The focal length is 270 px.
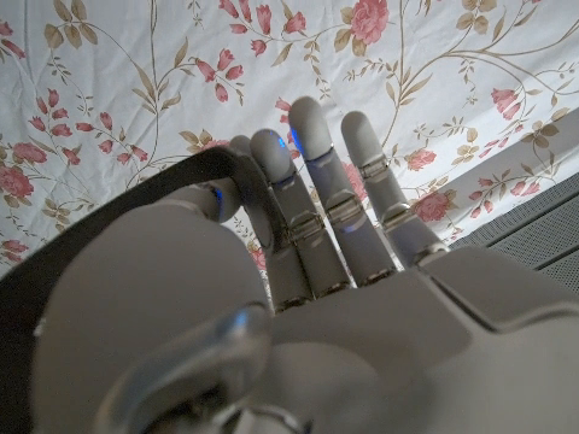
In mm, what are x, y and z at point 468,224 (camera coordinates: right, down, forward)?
(320, 13, 459)

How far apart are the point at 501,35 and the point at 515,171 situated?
0.196 m

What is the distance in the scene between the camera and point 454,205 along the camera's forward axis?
18.03 inches

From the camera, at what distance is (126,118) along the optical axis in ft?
1.330

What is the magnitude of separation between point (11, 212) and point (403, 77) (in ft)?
2.184

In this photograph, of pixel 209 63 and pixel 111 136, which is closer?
pixel 209 63

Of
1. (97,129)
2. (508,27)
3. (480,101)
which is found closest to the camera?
(508,27)

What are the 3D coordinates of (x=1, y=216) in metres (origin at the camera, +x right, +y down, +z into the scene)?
(-0.495, 0.000, 0.496)

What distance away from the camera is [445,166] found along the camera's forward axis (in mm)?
428

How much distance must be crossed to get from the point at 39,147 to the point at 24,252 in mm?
229

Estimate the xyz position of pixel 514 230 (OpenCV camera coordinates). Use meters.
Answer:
(1.009, 0.058, 1.142)

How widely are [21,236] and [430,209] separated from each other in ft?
2.450

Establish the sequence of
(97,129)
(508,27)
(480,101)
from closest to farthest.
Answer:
(508,27), (480,101), (97,129)

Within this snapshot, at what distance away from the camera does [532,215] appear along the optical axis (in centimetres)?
112.2

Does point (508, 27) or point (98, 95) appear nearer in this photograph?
point (508, 27)

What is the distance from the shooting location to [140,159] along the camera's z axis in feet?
1.433

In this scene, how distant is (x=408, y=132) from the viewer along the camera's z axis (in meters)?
0.393

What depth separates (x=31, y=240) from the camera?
1.720 feet

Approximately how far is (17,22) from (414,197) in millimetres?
592

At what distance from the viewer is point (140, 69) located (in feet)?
1.218

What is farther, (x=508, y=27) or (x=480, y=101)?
(x=480, y=101)

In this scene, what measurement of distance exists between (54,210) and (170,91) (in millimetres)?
303

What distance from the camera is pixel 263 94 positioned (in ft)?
1.250
